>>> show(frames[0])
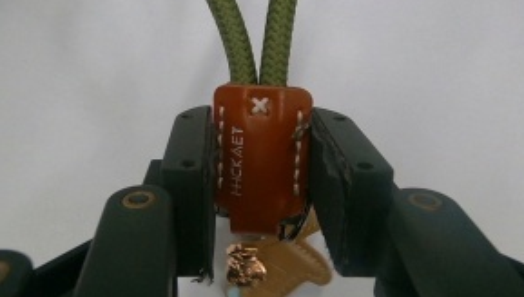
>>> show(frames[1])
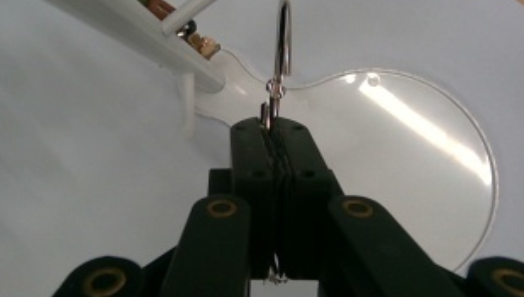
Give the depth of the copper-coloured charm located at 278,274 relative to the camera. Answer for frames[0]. Around 162 mm.
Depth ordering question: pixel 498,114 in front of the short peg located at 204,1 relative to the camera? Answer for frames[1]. no
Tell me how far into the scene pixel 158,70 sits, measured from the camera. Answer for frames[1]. The depth is 318 mm.
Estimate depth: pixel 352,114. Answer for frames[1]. 289 mm.
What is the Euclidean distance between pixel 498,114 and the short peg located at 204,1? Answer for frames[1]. roughly 236 mm
